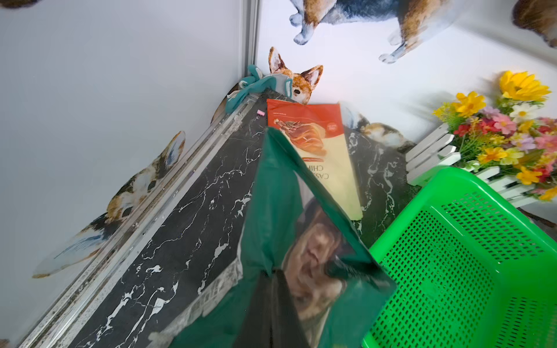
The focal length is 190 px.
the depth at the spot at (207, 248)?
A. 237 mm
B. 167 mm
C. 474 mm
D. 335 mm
D.
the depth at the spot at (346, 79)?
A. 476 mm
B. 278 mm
A.
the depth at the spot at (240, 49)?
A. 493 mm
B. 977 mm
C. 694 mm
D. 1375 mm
A.
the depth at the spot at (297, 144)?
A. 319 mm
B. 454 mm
B.
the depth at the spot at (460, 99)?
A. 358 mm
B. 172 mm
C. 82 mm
A.
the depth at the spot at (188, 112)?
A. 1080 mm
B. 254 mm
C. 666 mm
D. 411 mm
D.
